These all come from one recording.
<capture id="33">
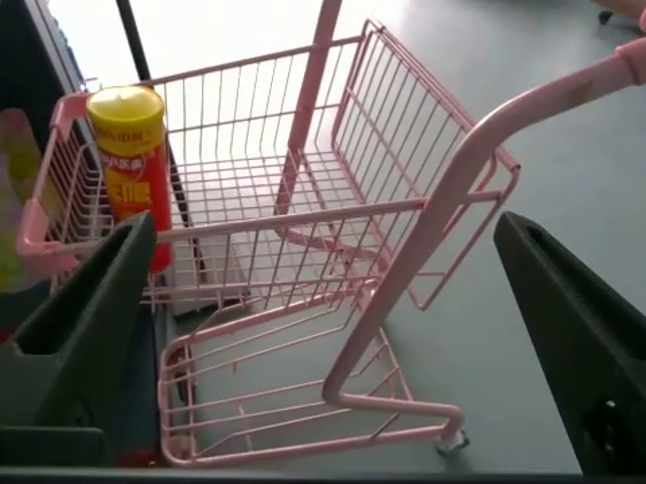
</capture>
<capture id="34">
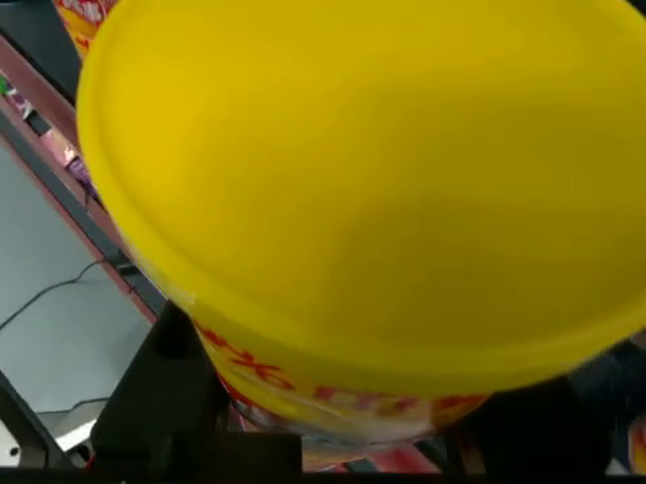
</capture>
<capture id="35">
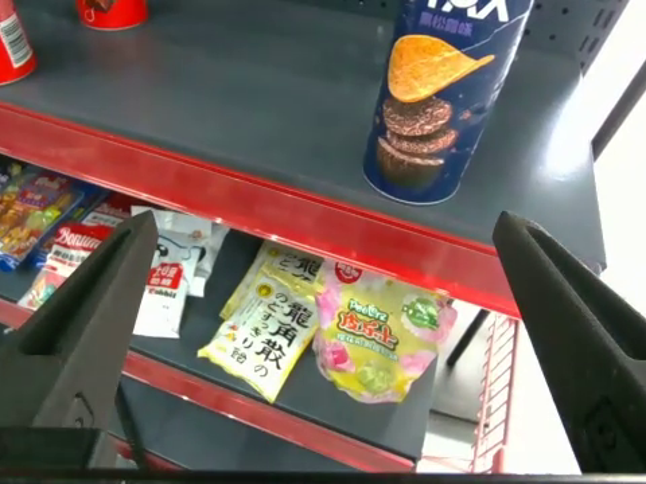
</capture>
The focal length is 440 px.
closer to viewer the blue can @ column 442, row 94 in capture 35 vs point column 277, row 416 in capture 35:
the blue can @ column 442, row 94 in capture 35
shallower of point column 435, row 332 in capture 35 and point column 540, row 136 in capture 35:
point column 540, row 136 in capture 35
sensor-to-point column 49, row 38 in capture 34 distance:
46.1 centimetres
